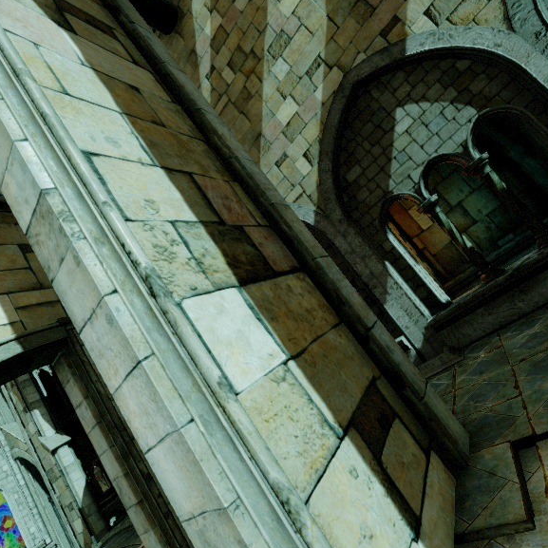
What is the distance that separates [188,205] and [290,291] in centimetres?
118

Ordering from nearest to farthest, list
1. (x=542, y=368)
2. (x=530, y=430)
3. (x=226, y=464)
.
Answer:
(x=226, y=464) → (x=530, y=430) → (x=542, y=368)

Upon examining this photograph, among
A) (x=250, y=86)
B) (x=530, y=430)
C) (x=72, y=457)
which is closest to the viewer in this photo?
(x=530, y=430)

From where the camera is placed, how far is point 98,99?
2.81 m

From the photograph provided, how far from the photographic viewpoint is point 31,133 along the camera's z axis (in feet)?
7.04

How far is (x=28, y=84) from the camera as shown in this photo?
224 cm

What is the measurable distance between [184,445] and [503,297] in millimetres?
5688

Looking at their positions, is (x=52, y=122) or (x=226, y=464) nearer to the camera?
(x=226, y=464)

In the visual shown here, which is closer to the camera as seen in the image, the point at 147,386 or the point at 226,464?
the point at 226,464

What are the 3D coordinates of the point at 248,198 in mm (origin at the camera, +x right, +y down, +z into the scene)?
(-291, -869, 3601)

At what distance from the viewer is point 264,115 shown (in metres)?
7.32

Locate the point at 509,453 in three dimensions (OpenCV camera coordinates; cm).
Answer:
(207, 158, 254)

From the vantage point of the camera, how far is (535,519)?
196 cm

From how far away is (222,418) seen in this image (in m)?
1.60

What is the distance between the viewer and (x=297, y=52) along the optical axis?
22.0ft

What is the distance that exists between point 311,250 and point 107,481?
4803cm

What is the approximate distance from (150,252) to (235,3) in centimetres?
816

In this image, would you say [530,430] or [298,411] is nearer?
[298,411]

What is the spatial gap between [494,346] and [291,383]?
431 centimetres

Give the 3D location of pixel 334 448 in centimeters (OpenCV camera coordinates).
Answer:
(41, 116, 196)

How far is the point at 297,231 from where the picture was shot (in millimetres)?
3588

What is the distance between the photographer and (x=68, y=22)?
11.2 ft

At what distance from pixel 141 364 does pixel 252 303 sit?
943 millimetres
